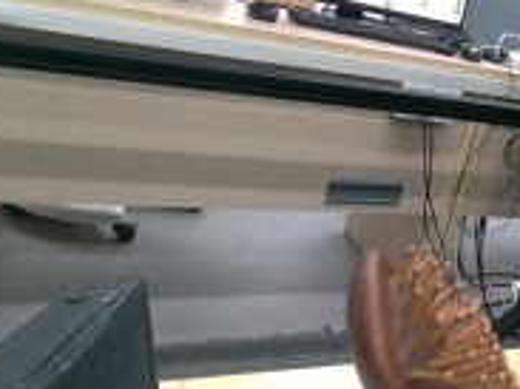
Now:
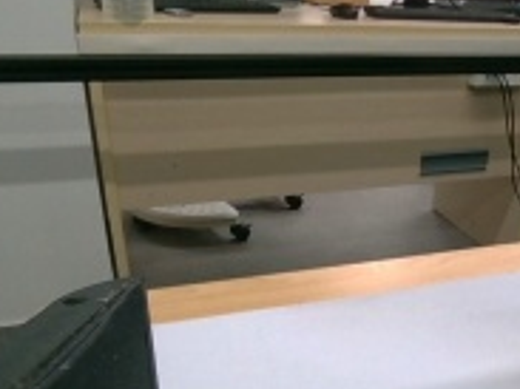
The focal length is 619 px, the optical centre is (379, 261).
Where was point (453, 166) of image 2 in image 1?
[363, 197]
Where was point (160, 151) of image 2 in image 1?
[17, 139]
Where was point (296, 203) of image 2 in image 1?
[194, 209]
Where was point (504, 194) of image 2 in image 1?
[415, 232]
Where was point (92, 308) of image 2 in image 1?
on the gripper
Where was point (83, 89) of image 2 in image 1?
out of view
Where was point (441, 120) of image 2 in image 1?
[355, 148]
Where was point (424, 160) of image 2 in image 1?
[332, 187]
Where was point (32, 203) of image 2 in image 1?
out of view
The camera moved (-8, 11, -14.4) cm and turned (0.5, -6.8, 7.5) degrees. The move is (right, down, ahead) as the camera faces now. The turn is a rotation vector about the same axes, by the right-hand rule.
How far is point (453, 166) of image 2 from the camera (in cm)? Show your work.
Match in image 1: (363, 197)
Lens distortion: small
Without the rotation = (363, 197) rotated by (-0.5, 6.8, -7.5) degrees = (428, 200)
Parallax in y = 200 − 166 = 34 px
Pixels from centre = 200 − 261 = -61 px
Depth = (focal length × move down − pixels from centre × move ahead) ÷ parallax = (619 × 11 − (-61) × (-14.4)) ÷ 34 = (6809 − 878.4) ÷ 34 = 5930.6 ÷ 34 = 174.4 cm
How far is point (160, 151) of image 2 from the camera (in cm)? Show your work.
Match in image 1: (17, 139)
Lens distortion: small
Without the rotation = (17, 139) rotated by (-0.5, 6.8, -7.5) degrees = (98, 192)
Parallax in x = 98 − 160 = -62 px
Pixels from centre = 98 − 379 = -281 px
Depth = (focal length × move right − pixels from centre × move ahead) ÷ parallax = (619 × (-8) − (-281) × (-14.4)) ÷ (-62) = (-4952 − 4046.4) ÷ (-62) = -8998.4 ÷ (-62) = 145.1 cm
